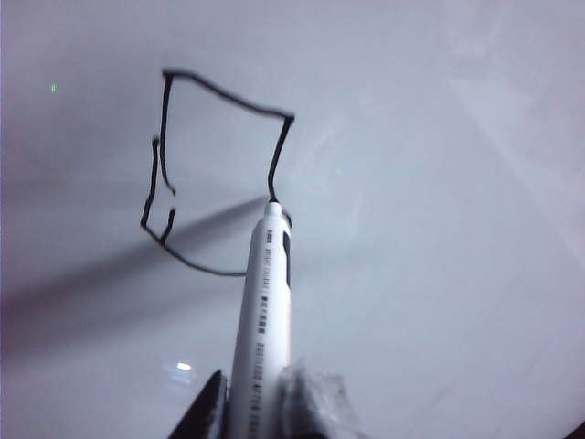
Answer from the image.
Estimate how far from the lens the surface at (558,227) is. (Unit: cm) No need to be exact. Approximately 18 cm
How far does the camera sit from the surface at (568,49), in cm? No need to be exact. Approximately 15 cm
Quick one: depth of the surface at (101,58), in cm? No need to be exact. Approximately 17 cm
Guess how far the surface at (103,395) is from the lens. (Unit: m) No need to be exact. Approximately 0.30 m
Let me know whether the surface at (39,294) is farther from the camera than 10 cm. Yes
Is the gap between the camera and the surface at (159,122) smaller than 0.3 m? Yes
